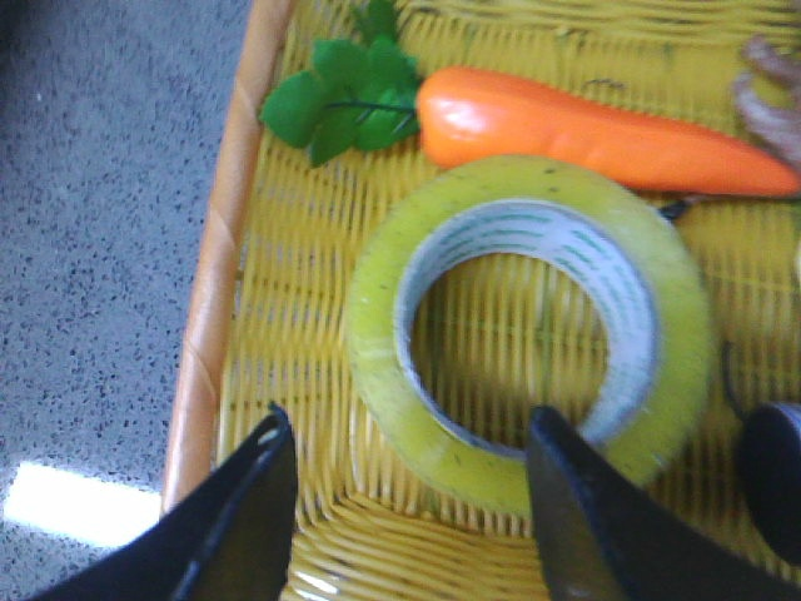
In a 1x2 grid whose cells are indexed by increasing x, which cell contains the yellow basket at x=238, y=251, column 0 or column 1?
column 0

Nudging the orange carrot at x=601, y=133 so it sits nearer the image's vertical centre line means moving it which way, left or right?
left

